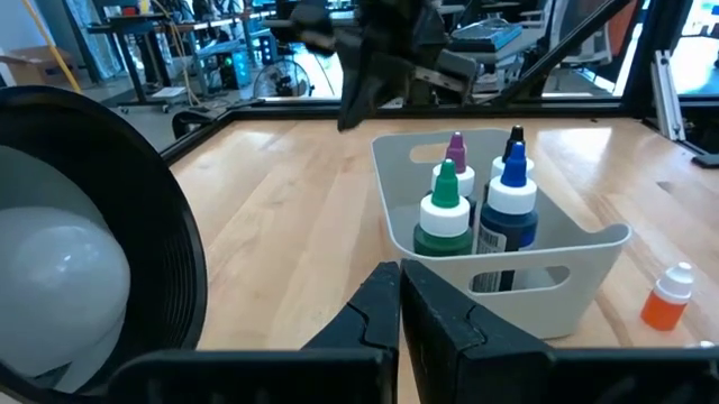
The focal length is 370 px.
the surface at [230, 333] farther than the surface at [42, 209] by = 127 millimetres.
the surface at [592, 143] range from camera = 526 millimetres.
distance the surface at [420, 35] to the surface at [230, 333] = 289 millimetres.
Euclidean the surface at [592, 143]–the surface at [42, 209] = 607 millimetres.
the surface at [420, 35] depth from viewpoint = 321 millimetres.
lens-to-surface at [108, 177] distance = 161 millimetres.
